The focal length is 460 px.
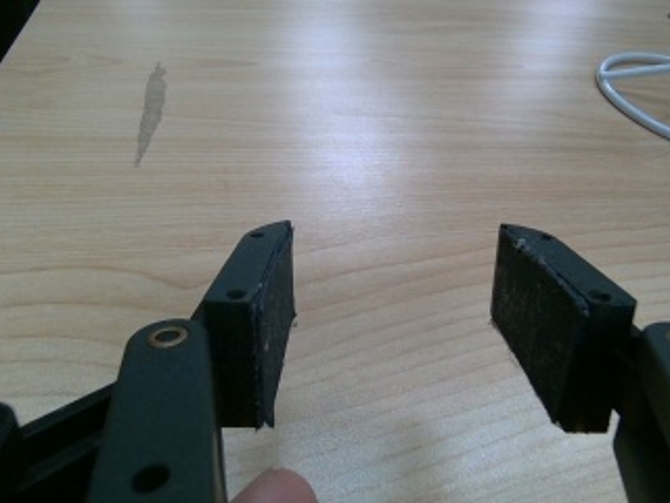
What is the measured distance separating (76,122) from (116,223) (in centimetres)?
7.1

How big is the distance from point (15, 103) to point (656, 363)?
252 mm

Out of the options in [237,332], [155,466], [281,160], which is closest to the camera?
[155,466]

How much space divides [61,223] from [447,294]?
0.136m

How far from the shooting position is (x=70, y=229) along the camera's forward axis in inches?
6.27

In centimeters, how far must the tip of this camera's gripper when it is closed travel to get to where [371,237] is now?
6.0

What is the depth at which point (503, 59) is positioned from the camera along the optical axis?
303 millimetres

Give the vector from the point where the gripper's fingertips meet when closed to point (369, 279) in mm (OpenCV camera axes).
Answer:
(-2, 8, 46)

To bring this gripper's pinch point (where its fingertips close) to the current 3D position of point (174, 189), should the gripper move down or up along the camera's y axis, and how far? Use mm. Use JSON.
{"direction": "up", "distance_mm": 26}

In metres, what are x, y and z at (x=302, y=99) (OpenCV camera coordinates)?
(-0.017, -0.079, 0.236)

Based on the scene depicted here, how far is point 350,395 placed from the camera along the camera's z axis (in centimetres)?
12.7

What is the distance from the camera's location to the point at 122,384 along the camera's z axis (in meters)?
0.061

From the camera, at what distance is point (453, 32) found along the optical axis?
327 millimetres

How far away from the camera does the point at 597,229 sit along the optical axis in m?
0.189

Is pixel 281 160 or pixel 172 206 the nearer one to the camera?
pixel 172 206

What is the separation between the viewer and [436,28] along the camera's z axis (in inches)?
12.87

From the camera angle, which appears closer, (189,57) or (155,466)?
(155,466)

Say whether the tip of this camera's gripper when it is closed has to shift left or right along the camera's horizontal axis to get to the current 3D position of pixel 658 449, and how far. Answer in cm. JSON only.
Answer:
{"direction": "right", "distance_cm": 3.0}

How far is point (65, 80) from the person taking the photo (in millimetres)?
226

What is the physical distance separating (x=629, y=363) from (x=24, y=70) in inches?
10.91

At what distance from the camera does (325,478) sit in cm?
11.1

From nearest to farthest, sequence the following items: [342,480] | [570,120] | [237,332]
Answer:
1. [237,332]
2. [342,480]
3. [570,120]

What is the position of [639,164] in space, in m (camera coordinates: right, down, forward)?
(0.158, -0.045, 0.229)

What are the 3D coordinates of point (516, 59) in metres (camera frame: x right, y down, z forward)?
(0.124, -0.131, 0.305)

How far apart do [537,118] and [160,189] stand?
202 mm

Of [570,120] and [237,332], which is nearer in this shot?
[237,332]

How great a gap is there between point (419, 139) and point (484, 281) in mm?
90
